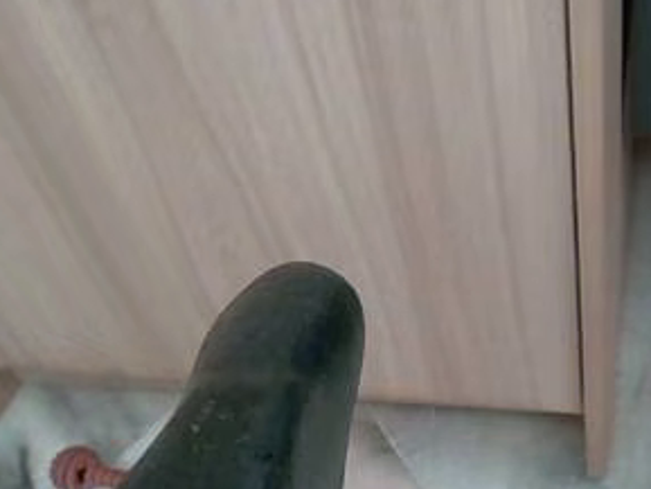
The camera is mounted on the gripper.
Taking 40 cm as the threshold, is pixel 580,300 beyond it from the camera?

yep

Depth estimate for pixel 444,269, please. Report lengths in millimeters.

Around 587 mm.

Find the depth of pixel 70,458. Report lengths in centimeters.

About 84 cm from the camera.

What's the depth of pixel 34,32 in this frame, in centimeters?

About 54 cm from the camera.

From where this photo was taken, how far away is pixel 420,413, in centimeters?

Pixel 420,413 sits about 81 cm away.

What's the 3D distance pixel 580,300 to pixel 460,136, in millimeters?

About 148 mm.

